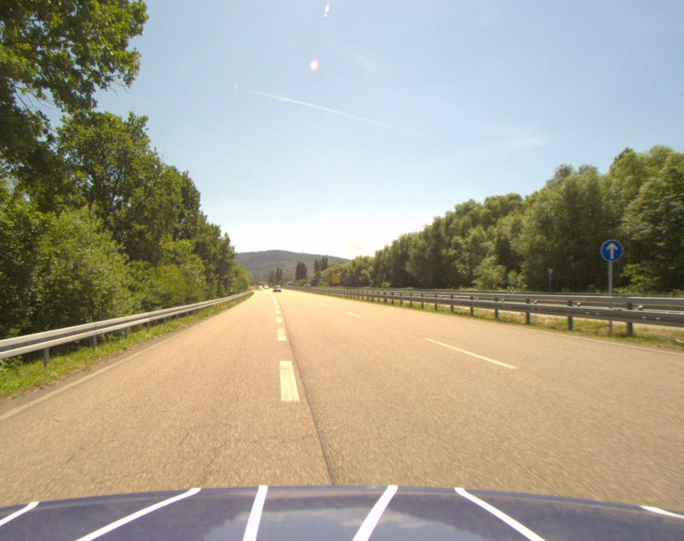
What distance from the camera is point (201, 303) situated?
2462cm

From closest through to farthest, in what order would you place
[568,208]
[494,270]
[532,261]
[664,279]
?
[664,279] < [568,208] < [532,261] < [494,270]

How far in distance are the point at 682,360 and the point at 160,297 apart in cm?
1796

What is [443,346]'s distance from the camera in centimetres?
1038

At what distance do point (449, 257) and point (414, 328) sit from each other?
49135mm

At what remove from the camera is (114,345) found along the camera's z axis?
35.2 ft

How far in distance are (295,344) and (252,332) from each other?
3861 mm

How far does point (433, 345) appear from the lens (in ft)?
34.1

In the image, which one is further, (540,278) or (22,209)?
(540,278)

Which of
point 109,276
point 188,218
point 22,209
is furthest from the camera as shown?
point 188,218

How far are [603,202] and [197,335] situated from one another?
144ft

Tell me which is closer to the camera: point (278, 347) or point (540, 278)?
point (278, 347)

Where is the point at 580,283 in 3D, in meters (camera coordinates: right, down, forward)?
(22.93, 1.48, 44.28)

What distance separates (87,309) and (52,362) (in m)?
2.05

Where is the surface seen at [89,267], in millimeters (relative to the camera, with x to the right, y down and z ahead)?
(-7066, -118, 9483)

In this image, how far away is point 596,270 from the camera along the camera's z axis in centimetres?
4860

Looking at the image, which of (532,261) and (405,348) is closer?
(405,348)

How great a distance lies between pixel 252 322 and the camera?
17550mm

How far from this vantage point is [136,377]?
650 centimetres

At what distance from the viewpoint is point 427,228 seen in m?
68.3

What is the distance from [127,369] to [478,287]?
49.5 m

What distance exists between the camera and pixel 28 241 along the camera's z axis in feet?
26.7

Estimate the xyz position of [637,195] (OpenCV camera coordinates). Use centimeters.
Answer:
(2680, -682, 4329)
